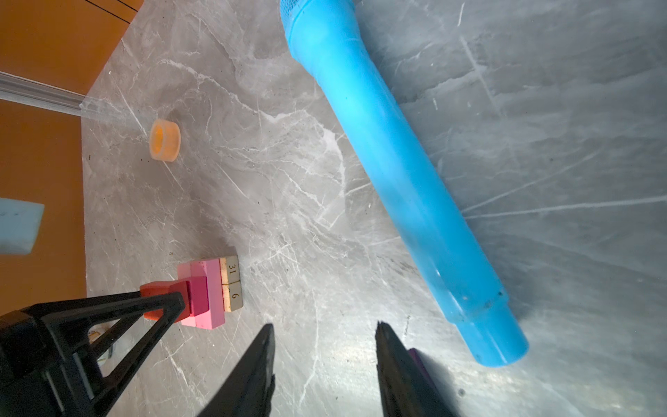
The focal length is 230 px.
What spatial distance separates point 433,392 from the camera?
62mm

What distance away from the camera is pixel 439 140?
14.1cm

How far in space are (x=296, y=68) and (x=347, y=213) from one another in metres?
0.128

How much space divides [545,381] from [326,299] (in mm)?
129

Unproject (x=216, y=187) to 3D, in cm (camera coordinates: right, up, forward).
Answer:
(-12.5, 1.5, 26.7)

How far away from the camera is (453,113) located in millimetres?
137

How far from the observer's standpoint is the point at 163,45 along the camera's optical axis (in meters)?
0.347

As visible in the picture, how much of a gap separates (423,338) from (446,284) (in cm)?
5.4

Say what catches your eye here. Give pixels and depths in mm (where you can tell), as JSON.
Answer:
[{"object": "orange tape ring", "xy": [165, 139]}, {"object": "blue tube", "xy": [396, 172], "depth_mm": 121}]

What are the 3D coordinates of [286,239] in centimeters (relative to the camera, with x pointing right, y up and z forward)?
(-3.5, -3.1, 20.8)

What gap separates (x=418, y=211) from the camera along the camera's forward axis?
0.116m

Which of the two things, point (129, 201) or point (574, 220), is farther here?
point (129, 201)

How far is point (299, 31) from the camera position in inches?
5.69

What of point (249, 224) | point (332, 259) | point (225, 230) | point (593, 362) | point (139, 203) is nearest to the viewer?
point (593, 362)

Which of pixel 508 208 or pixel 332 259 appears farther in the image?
pixel 332 259

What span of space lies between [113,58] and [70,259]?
445 mm

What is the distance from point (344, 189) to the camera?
17.6 centimetres

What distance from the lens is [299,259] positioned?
200 mm
